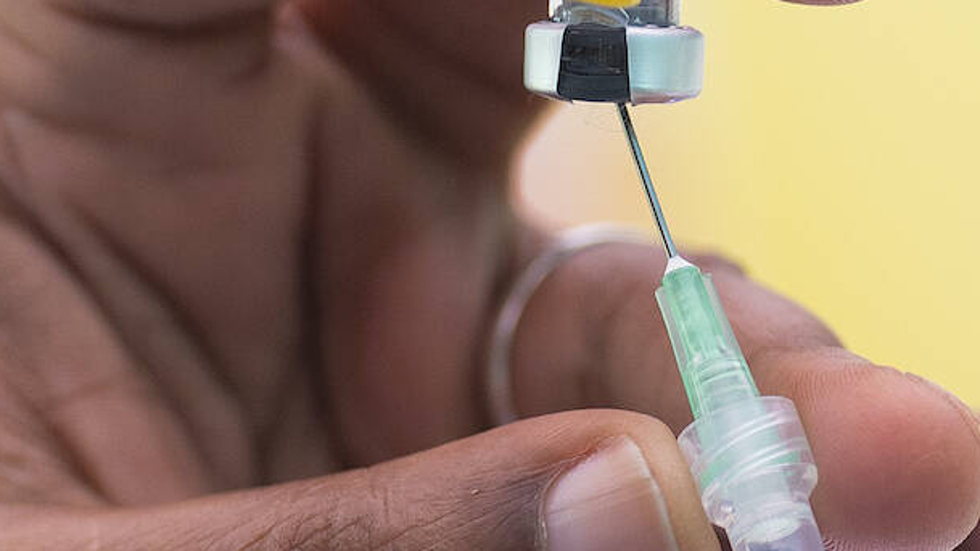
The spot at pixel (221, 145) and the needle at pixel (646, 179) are 0.065 m apart.
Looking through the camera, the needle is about 0.180 m away.
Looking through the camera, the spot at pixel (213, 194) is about 0.231 m away.
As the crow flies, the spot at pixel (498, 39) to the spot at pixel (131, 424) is 0.060 m.
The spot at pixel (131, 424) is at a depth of 0.215 m.
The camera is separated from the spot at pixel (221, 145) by 0.231 m.
